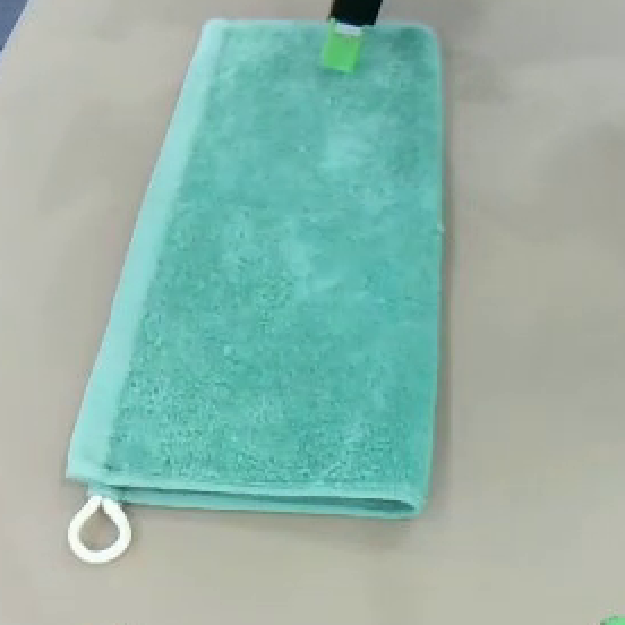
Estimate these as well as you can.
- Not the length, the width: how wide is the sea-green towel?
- 6.8 inches
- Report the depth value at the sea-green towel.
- 17.3 inches
